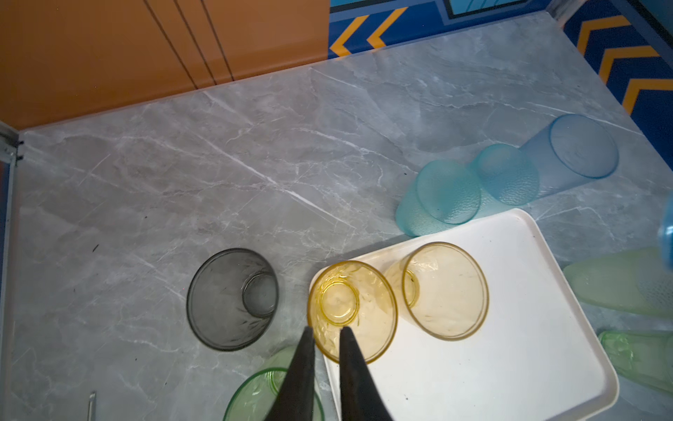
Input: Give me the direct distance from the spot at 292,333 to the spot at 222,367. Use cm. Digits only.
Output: 10
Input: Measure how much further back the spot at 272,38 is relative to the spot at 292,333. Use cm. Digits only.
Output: 10
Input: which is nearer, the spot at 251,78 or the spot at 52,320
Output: spot at 52,320
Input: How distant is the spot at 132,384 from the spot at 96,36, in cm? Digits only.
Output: 46
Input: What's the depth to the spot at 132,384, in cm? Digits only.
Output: 31
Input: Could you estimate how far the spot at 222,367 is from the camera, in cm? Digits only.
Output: 32
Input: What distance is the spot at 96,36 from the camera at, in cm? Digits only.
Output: 35
